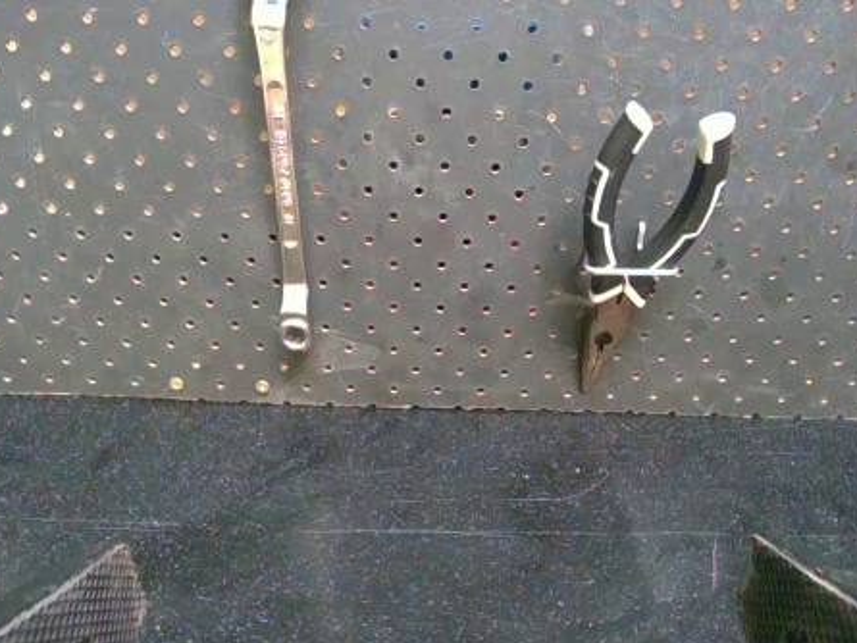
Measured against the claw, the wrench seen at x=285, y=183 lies left.
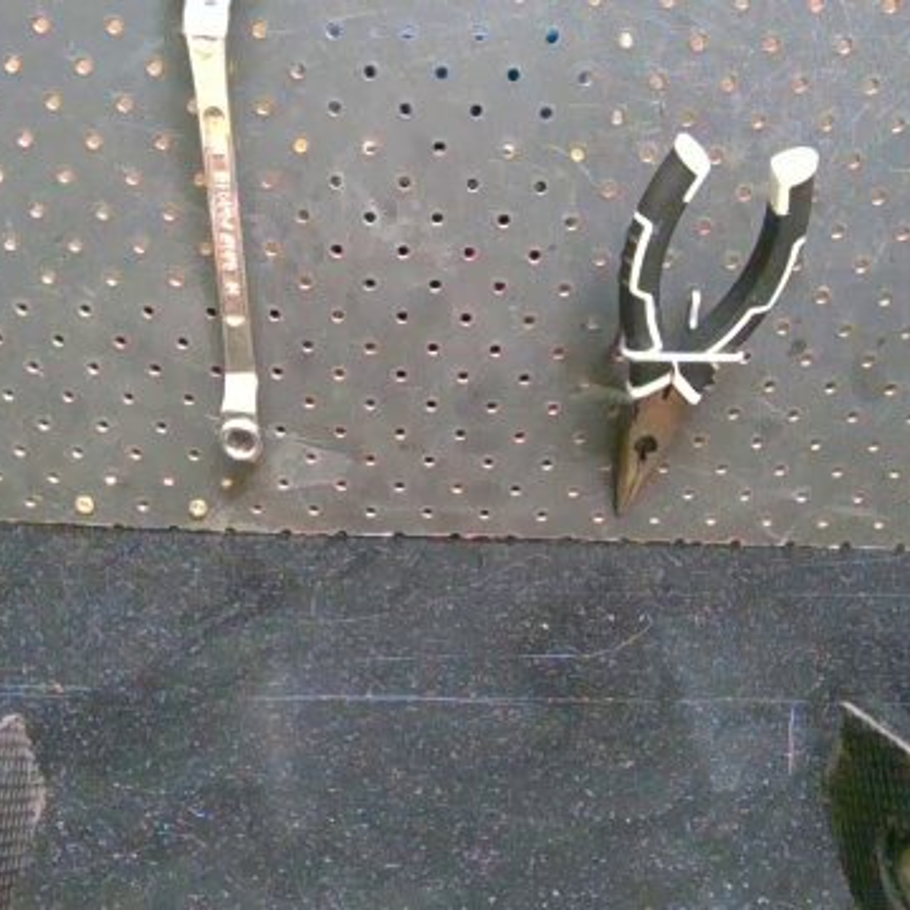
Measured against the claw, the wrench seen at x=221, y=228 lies left.
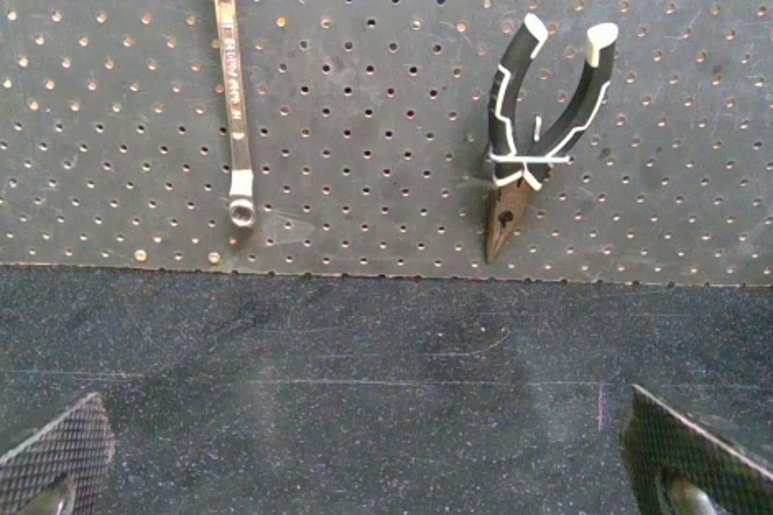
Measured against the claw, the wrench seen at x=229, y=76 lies left.
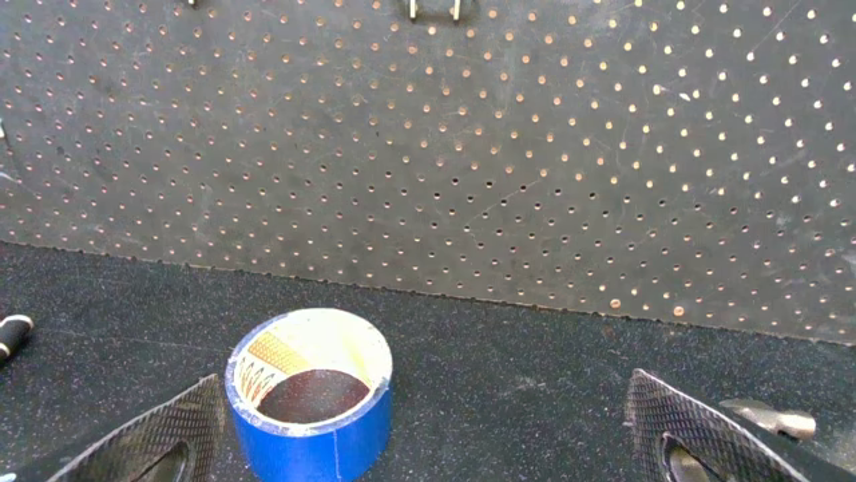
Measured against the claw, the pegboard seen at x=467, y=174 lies right.
